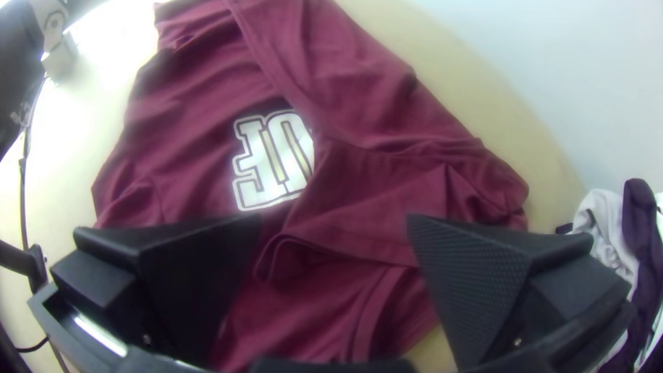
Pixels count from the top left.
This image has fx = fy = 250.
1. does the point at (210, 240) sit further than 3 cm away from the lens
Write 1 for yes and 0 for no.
1
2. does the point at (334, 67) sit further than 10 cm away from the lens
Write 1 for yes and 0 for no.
1
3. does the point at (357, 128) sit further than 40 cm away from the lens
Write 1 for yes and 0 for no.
0
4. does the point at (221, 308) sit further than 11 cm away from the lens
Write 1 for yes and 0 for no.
0
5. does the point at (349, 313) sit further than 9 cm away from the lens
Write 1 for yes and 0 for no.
1
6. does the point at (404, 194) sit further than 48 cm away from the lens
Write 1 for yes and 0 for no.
0
